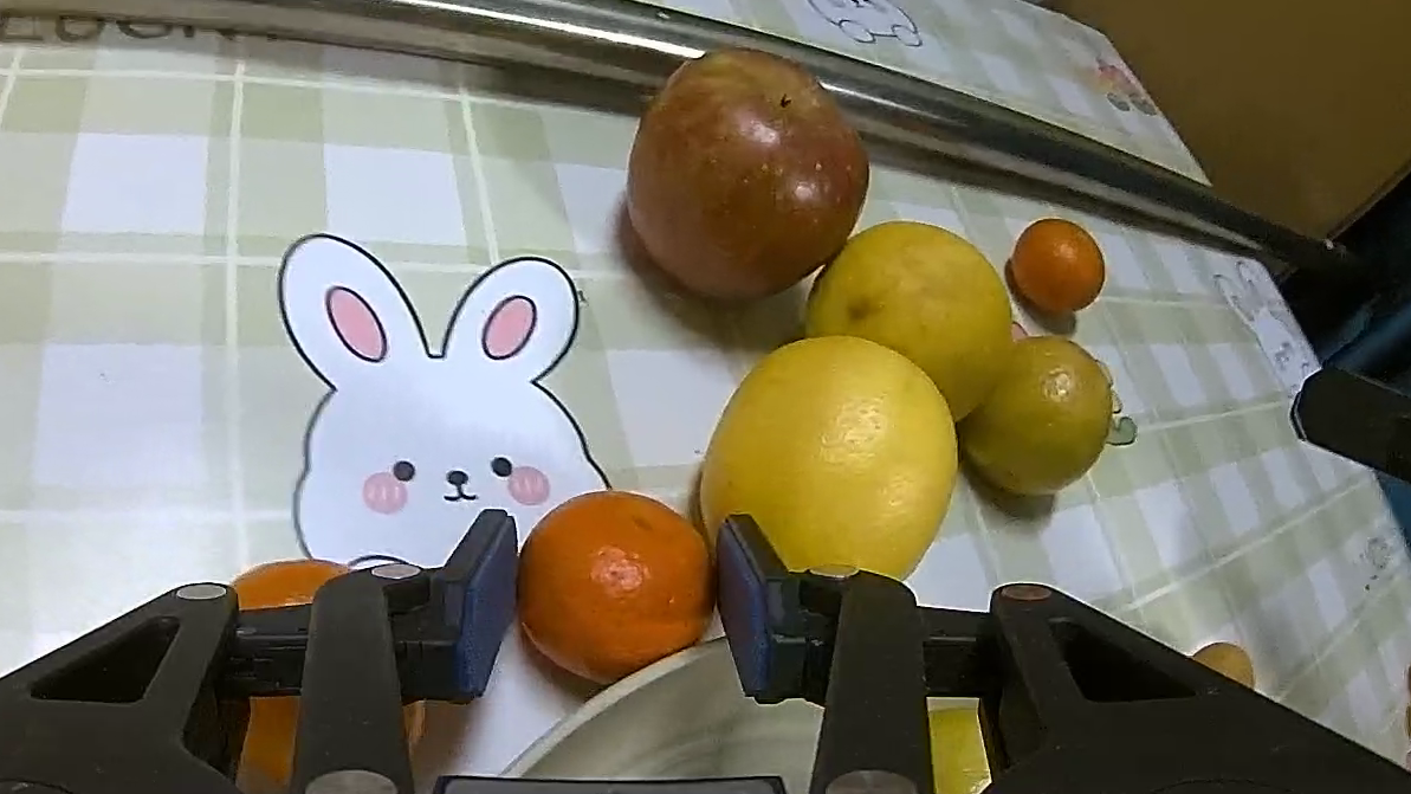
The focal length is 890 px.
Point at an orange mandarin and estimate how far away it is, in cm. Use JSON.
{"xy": [615, 582], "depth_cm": 15.1}
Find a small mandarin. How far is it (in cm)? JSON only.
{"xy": [1055, 265], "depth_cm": 29.2}
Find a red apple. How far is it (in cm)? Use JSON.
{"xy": [746, 175], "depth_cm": 20.2}
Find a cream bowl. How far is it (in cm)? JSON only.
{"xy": [664, 721], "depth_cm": 14.8}
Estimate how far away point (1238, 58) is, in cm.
51.1
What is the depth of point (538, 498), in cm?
18.7
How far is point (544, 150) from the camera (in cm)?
24.7
